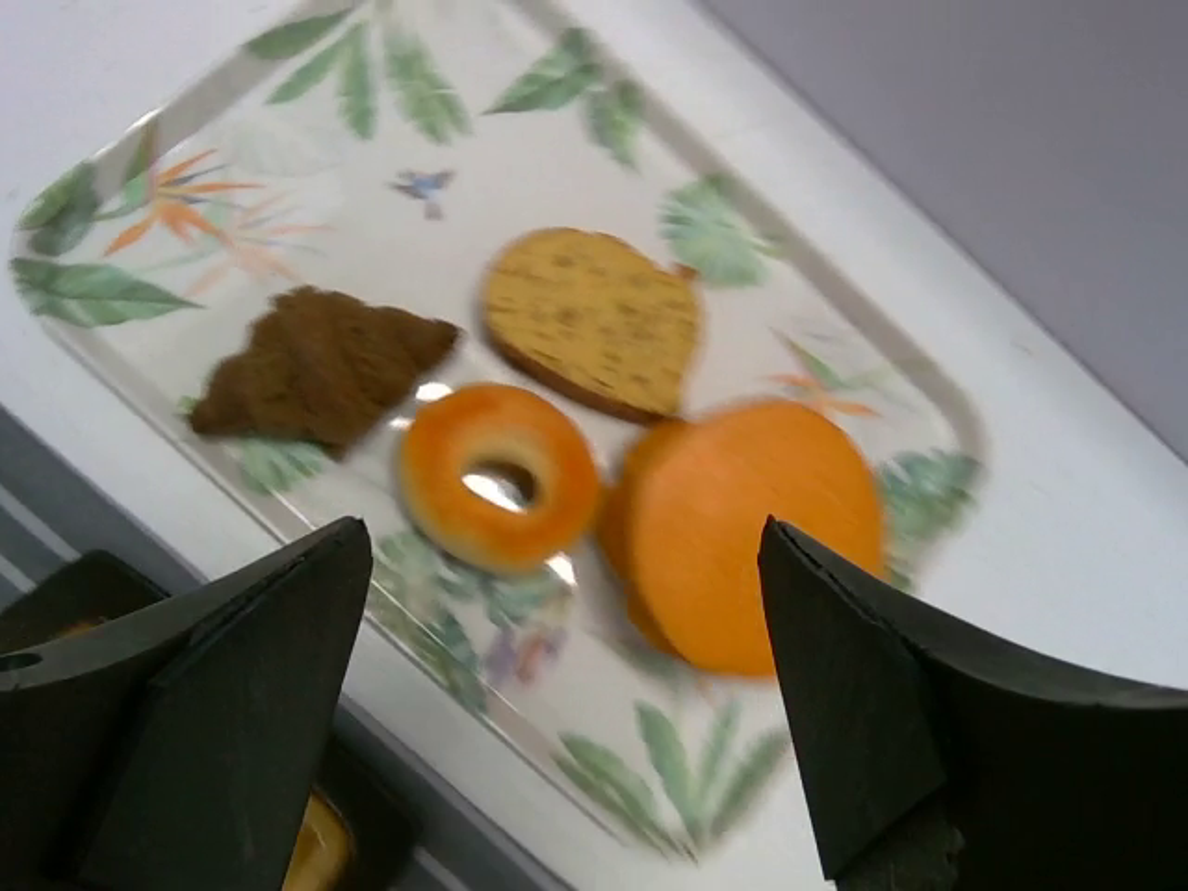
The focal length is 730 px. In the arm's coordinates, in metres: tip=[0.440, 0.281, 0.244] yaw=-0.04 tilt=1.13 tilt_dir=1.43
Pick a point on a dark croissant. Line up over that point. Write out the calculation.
Dark croissant: pixel (318, 368)
Going straight down, the gripper lands at: (490, 587)
Gap right in the picture ≈ -0.080 m
Gap up in the picture ≈ 0.087 m
Picture right, in the arm's axes = (cos(yaw), sin(yaw)) = (cos(-0.04), sin(-0.04)) = (0.999, -0.040)
Picture up, in the arm's axes = (-sin(yaw), cos(yaw)) = (0.040, 0.999)
Move = gap right × picture right + gap up × picture up = -0.080 × (0.999, -0.040) + 0.087 × (0.040, 0.999) = (-0.076, 0.090) m
Target = tip + move = (0.440, 0.281) + (-0.076, 0.090) = (0.364, 0.371) m
Distance to move = √((-0.076)² + 0.090²) = 0.118 m
Lined up before moving (within 0.02 m)? 0.118 ≥ 0.02, so no
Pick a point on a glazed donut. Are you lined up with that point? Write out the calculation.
Glazed donut: pixel (498, 474)
Going straight down, the gripper lands at: (490, 587)
Gap right in the picture ≈ 0.000 m
Gap up in the picture ≈ 0.051 m
Picture right, in the arm's axes = (cos(yaw), sin(yaw)) = (cos(-0.04), sin(-0.04)) = (0.999, -0.040)
Picture up, in the arm's axes = (-sin(yaw), cos(yaw)) = (0.040, 0.999)
Move = gap right × picture right + gap up × picture up = 0.000 × (0.999, -0.040) + 0.051 × (0.040, 0.999) = (0.002, 0.051) m
Target = tip + move = (0.440, 0.281) + (0.002, 0.051) = (0.442, 0.332) m
Distance to move = √(0.002² + 0.051²) = 0.051 m
Lined up (within 0.02 m)? 0.051 ≥ 0.02, so no
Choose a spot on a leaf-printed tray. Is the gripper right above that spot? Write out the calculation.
Leaf-printed tray: pixel (169, 167)
Going straight down, the gripper lands at: (490, 587)
Gap right in the picture ≈ -0.167 m
Gap up in the picture ≈ 0.201 m
Picture right, in the arm's axes = (cos(yaw), sin(yaw)) = (cos(-0.04), sin(-0.04)) = (0.999, -0.040)
Picture up, in the arm's axes = (-sin(yaw), cos(yaw)) = (0.040, 0.999)
Move = gap right × picture right + gap up × picture up = -0.167 × (0.999, -0.040) + 0.201 × (0.040, 0.999) = (-0.159, 0.207) m
Target = tip + move = (0.440, 0.281) + (-0.159, 0.207) = (0.281, 0.488) m
Distance to move = √((-0.159)² + 0.207²) = 0.261 m
Lined up (within 0.02 m)? 0.261 ≥ 0.02, so no
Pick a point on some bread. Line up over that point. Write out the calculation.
Bread: pixel (594, 322)
Going straight down, the gripper lands at: (490, 587)
Gap right in the picture ≈ 0.044 m
Gap up in the picture ≈ 0.129 m
Picture right, in the arm's axes = (cos(yaw), sin(yaw)) = (cos(-0.04), sin(-0.04)) = (0.999, -0.040)
Picture up, in the arm's axes = (-sin(yaw), cos(yaw)) = (0.040, 0.999)
Move = gap right × picture right + gap up × picture up = 0.044 × (0.999, -0.040) + 0.129 × (0.040, 0.999) = (0.049, 0.127) m
Target = tip + move = (0.440, 0.281) + (0.049, 0.127) = (0.489, 0.408) m
Distance to move = √(0.049² + 0.127²) = 0.136 m
Lined up before moving (within 0.02 m)? 0.136 ≥ 0.02, so no
